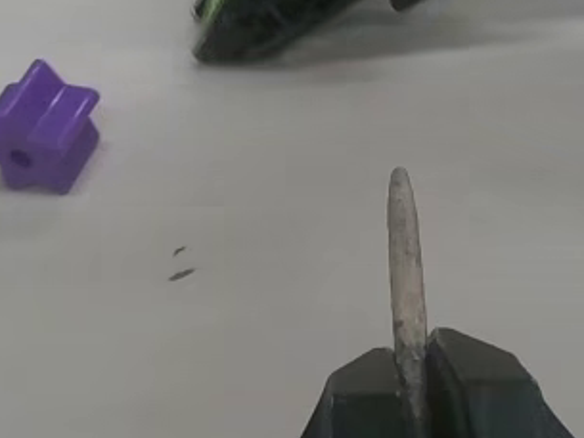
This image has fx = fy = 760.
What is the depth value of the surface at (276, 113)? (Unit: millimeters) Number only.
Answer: 269
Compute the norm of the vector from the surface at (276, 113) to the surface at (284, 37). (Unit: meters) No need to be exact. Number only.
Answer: 0.03
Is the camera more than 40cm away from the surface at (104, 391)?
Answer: No.
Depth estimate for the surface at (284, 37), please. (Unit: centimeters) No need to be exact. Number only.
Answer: 28
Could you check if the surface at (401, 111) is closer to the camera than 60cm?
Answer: Yes.
